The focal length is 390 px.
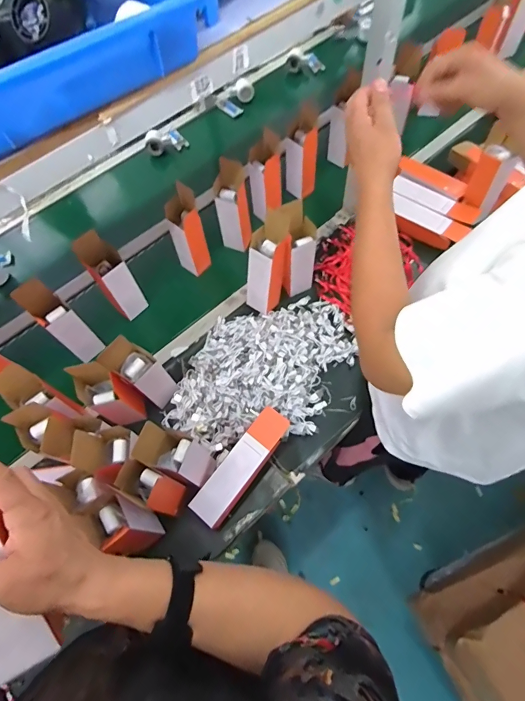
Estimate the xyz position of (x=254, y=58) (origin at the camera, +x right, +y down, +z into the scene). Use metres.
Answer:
(-0.012, -0.464, 0.620)

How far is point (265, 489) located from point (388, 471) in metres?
0.805

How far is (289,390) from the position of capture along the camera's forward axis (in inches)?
32.89

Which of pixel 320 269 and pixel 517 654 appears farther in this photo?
pixel 320 269

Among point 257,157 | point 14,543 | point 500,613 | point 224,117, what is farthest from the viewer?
point 224,117

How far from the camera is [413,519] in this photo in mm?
1468

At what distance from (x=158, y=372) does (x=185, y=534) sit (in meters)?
0.349

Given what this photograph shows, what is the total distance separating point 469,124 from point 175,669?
1.518m

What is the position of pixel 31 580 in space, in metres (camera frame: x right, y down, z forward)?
(-0.177, 0.175, 0.298)

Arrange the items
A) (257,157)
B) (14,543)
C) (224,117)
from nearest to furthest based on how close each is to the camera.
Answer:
(14,543) < (257,157) < (224,117)

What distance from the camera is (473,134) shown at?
1225 mm

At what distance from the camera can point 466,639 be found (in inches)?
31.00

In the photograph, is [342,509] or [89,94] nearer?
[89,94]

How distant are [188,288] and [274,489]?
70.1cm

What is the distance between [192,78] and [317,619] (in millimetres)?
680

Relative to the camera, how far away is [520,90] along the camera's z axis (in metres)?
0.542

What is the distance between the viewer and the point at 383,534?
138.5cm

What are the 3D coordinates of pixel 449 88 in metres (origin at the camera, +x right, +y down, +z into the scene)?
(0.275, -0.385, 0.573)

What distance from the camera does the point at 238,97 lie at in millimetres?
1348

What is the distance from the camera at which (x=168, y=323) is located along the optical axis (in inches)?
49.18

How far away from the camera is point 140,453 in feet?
2.174

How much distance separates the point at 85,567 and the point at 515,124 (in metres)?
0.769
